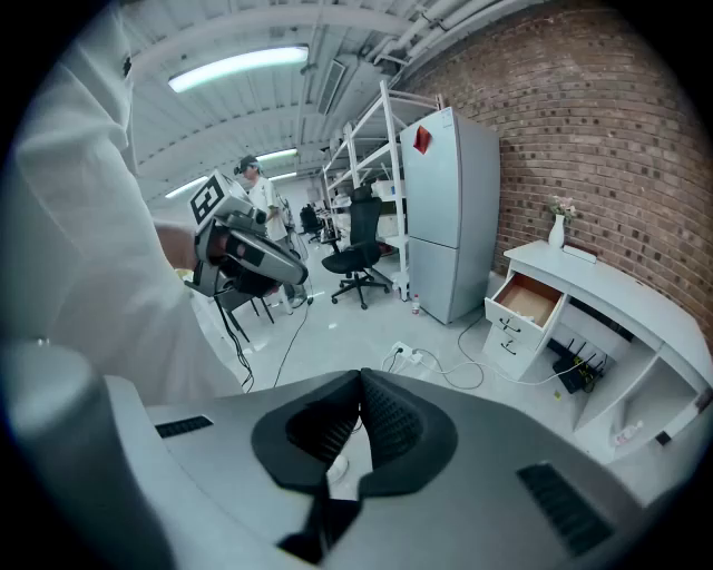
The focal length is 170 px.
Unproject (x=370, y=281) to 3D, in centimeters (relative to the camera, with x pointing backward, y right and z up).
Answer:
(-231.8, 17.0, 3.1)

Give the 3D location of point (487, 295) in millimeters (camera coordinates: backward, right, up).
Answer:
(-1450, 1285, -122)

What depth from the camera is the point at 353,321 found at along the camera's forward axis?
1641 millimetres

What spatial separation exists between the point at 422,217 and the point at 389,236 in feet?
2.10

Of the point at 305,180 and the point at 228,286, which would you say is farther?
the point at 305,180

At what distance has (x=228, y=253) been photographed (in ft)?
0.63

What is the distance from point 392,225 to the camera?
1.80 m

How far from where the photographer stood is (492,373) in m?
0.90

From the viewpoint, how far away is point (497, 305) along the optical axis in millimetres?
677

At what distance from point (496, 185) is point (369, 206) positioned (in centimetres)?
121.1

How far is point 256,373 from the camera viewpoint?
3.909 ft

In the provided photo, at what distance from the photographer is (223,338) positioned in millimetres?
1631

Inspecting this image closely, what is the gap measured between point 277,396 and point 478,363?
1.39 m

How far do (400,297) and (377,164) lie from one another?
1.56 m

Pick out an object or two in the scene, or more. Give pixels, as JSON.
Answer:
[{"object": "drawer", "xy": [526, 297]}]

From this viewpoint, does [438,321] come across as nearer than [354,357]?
No

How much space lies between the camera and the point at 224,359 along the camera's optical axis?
1362 millimetres

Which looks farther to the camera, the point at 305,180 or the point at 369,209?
the point at 305,180
